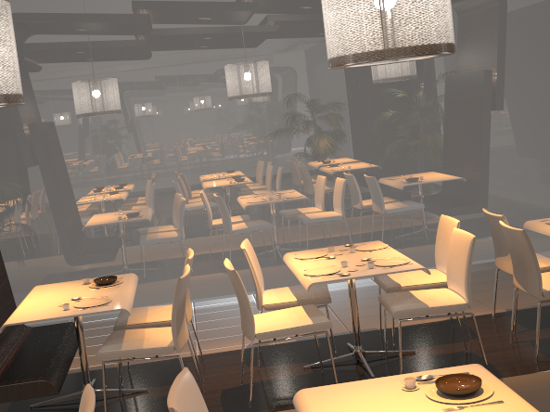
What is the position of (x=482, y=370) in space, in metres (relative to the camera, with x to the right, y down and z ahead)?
(0.81, 0.64, 3.25)

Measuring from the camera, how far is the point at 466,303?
528cm

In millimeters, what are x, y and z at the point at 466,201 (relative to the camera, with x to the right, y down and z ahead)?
(1889, -44, 8151)

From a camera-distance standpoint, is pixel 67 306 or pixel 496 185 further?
pixel 496 185

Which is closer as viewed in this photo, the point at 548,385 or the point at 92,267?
the point at 548,385

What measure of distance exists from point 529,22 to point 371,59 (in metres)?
4.82

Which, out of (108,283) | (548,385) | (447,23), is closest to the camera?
(447,23)

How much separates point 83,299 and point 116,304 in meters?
0.39

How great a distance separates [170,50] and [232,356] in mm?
3028

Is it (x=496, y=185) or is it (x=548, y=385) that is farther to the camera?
(x=496, y=185)

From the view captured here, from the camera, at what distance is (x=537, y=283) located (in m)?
5.36

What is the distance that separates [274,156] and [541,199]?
8.89ft

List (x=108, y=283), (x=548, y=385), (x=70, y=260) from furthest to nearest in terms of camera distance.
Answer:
1. (x=70, y=260)
2. (x=108, y=283)
3. (x=548, y=385)

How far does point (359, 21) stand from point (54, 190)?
4622mm

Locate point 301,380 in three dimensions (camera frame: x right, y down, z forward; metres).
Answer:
(0.18, 1.17, 5.53)

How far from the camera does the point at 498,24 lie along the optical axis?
8000 millimetres

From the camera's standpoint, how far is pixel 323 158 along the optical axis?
7.93 meters

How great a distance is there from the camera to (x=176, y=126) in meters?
7.72

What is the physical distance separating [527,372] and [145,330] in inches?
96.6

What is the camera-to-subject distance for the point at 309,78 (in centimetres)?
783

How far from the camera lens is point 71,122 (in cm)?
760

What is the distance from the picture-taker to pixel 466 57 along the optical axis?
26.2ft

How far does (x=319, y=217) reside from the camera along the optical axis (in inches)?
314
